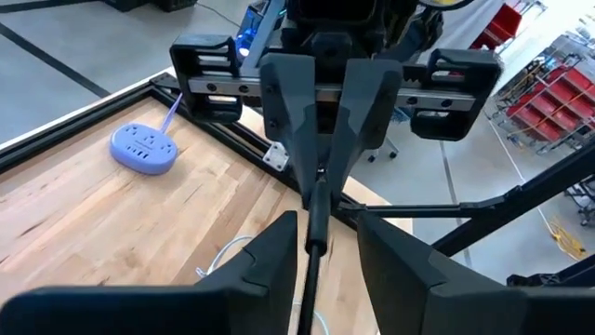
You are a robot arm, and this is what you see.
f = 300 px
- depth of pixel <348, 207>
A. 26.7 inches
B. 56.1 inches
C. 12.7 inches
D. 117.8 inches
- A. 26.7 inches
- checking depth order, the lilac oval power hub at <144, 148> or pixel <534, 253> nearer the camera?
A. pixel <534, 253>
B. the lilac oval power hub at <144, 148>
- B. the lilac oval power hub at <144, 148>
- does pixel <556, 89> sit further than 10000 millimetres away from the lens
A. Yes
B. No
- B. No
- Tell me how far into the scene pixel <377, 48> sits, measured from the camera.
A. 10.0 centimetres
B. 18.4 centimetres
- B. 18.4 centimetres
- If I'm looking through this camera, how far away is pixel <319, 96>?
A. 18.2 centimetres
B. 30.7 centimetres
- A. 18.2 centimetres
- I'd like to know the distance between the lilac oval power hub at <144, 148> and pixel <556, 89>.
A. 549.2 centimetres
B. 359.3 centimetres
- A. 549.2 centimetres
